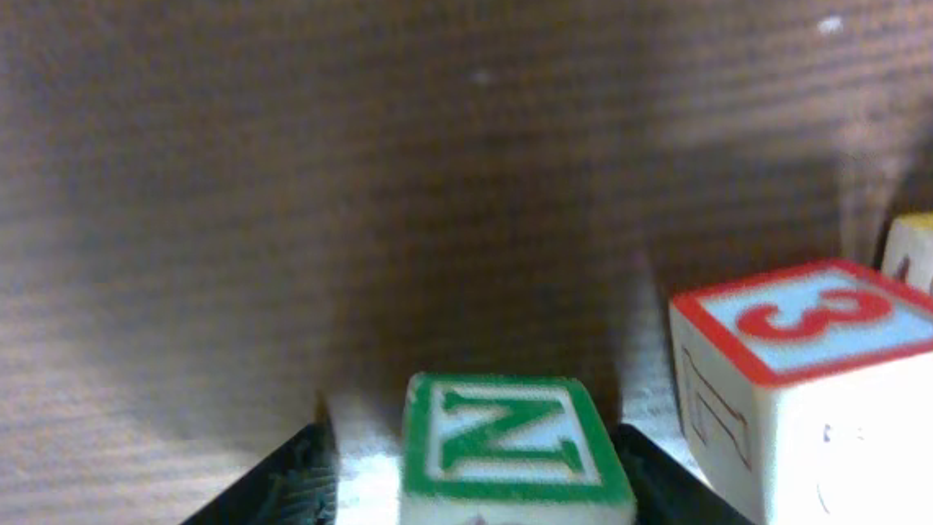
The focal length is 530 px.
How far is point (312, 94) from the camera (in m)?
0.078
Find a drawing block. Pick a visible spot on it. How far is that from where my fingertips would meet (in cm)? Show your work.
Where the fingertips would meet: at (462, 452), depth ≈ 9.5 cm
Drawing block: at (517, 489), depth ≈ 6.8 cm
Forward = object depth - fingertip depth = 6.8 - 9.5 = -2.7 cm
Right of the fingertips ≈ 0.7 cm
Down from the fingertips ≈ -0.5 cm
Distance = √(forward² + right² + down²) = √((-2.7)² + 0.7² + (-0.5)²) = 2.8 cm
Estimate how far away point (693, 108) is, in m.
0.080
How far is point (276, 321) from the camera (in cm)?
8.9
